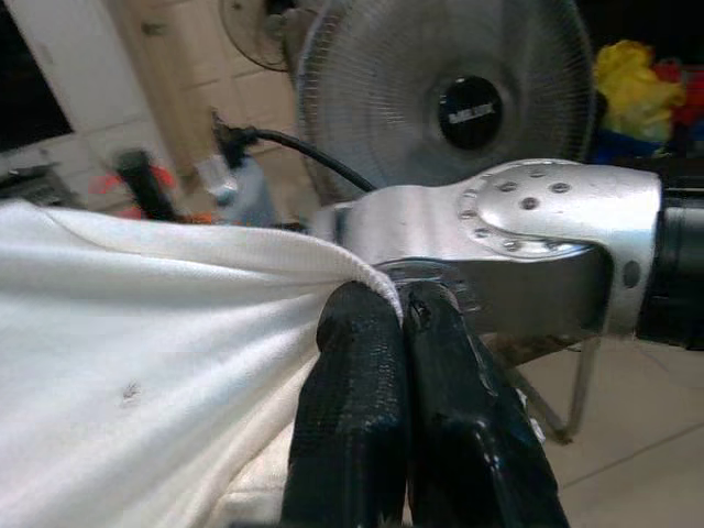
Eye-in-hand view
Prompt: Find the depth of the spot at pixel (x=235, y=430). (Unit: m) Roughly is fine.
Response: 0.11 meters from the camera.

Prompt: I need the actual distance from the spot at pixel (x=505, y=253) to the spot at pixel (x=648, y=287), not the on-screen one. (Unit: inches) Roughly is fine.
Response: Around 2 inches.

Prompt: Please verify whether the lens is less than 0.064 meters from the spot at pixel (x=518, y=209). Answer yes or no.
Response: No

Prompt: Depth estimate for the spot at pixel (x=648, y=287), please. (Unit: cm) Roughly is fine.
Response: The depth is 15 centimeters.

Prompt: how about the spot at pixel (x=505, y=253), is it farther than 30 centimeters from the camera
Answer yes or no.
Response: No

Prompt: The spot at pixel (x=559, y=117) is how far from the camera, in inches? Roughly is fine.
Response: The spot at pixel (x=559, y=117) sits about 22 inches away.

